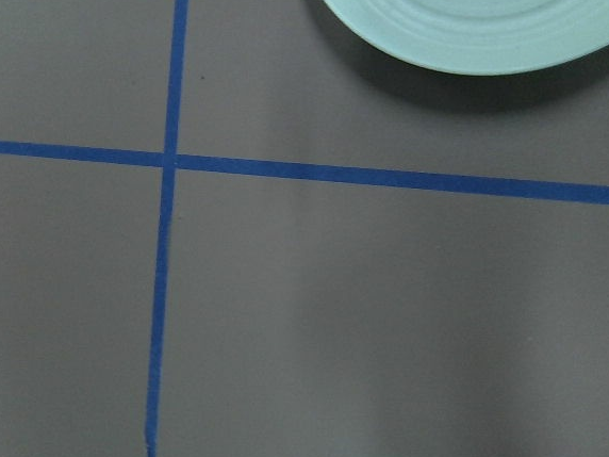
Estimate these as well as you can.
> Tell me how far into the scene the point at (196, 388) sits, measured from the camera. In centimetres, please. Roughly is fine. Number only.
35
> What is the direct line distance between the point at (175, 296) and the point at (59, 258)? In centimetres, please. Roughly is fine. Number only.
10
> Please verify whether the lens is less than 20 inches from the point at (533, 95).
yes
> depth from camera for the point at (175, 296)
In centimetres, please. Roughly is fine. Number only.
35
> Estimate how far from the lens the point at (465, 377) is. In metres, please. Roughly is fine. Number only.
0.30
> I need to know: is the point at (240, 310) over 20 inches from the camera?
no
